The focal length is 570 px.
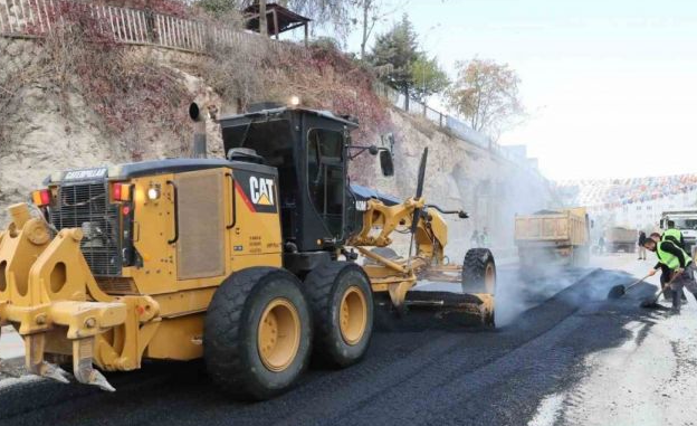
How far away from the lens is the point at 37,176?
37.7 feet

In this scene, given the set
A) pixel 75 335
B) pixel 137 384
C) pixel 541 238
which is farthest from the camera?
pixel 541 238

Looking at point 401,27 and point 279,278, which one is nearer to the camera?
point 279,278

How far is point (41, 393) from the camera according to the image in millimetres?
5357

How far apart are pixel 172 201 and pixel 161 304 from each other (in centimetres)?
85

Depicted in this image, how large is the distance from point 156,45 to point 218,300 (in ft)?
41.2

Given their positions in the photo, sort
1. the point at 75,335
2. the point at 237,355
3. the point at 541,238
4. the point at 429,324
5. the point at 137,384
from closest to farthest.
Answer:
the point at 75,335 < the point at 237,355 < the point at 137,384 < the point at 429,324 < the point at 541,238

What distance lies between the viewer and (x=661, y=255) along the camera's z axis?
33.0ft

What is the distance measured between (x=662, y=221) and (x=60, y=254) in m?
25.5

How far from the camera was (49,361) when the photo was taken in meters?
4.50

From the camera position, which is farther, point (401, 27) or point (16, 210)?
point (401, 27)

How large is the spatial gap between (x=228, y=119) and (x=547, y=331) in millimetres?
5080

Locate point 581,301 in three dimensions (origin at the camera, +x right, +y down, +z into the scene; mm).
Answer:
(4418, 1673, 10786)

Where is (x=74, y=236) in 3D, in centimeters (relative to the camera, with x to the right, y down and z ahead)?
(-206, 18, 435)

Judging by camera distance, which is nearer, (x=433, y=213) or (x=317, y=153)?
(x=317, y=153)

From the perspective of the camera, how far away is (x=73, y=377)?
201 inches

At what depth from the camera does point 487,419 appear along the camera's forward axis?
442 centimetres

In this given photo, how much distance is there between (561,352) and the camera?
6.57 m

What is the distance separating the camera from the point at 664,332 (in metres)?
7.73

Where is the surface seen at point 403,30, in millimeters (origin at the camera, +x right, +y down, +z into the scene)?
(3407, -11216, 35199)

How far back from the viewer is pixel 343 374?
19.0ft

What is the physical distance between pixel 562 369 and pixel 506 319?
297 cm

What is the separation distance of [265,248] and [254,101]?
1191cm
